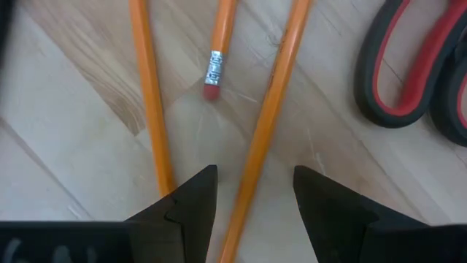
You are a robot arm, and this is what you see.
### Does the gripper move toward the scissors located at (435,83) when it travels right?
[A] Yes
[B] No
A

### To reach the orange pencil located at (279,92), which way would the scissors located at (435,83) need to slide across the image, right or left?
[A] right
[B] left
B

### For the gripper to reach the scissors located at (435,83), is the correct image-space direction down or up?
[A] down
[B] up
B

